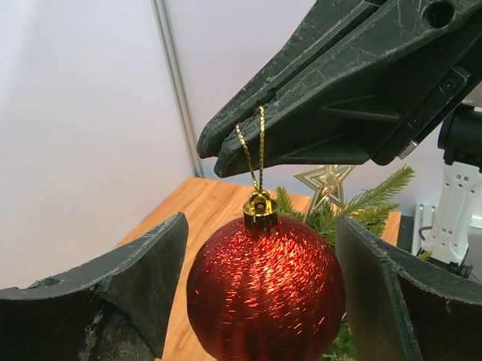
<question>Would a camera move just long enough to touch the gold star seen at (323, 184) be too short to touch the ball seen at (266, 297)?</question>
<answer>no</answer>
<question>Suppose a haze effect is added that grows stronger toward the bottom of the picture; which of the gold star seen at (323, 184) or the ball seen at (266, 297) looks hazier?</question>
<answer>the ball</answer>
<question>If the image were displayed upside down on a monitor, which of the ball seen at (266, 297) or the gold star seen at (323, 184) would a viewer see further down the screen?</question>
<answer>the gold star</answer>
